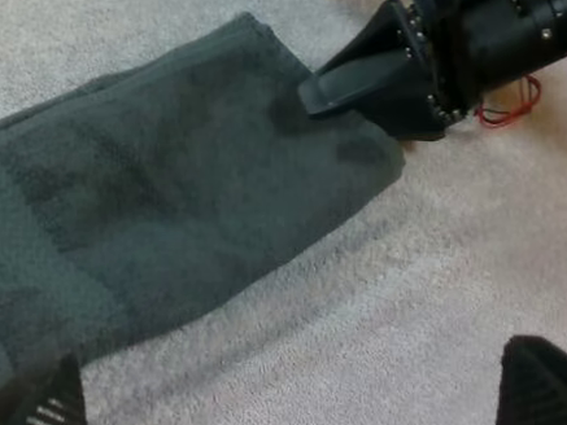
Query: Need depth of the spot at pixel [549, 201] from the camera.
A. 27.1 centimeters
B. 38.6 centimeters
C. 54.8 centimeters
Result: C.
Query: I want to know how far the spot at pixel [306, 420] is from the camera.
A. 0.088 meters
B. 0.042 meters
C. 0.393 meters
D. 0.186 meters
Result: C.
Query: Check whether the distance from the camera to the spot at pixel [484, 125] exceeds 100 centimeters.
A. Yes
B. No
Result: B.
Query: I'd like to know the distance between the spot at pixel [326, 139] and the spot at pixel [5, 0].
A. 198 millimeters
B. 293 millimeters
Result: A.
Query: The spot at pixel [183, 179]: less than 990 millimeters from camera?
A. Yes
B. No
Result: A.
